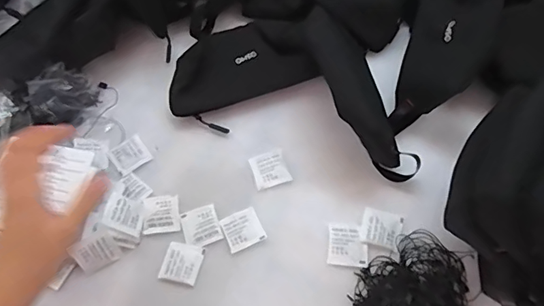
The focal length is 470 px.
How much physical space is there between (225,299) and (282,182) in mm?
136

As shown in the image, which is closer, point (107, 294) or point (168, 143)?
point (107, 294)

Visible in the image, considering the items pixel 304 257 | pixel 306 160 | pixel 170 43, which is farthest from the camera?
pixel 170 43

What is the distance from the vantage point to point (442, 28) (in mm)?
524

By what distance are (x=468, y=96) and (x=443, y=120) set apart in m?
0.043

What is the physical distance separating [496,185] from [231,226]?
259 millimetres

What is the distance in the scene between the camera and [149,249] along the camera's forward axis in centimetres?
50.3

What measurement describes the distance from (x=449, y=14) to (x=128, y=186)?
1.328 ft

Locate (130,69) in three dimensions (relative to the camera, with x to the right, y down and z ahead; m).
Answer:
(-0.178, -0.106, 0.603)

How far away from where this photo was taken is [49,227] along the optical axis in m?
0.396

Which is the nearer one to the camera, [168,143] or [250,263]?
[250,263]

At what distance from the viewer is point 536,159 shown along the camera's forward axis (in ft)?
1.247

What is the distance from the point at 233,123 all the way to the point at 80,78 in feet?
0.641

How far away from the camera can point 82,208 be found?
1.347ft

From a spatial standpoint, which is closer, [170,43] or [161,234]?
[161,234]

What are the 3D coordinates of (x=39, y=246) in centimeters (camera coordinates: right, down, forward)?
(-19.1, 7.7, 39.3)

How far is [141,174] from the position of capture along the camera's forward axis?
1.778ft

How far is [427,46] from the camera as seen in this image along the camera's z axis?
1.743ft

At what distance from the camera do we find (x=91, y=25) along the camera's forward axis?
567 millimetres

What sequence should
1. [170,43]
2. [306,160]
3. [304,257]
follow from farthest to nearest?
[170,43], [306,160], [304,257]

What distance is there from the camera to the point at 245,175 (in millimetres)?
525

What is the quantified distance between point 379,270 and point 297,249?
0.278ft

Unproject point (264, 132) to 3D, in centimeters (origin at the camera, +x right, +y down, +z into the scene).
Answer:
(-0.8, -2.4, 54.9)
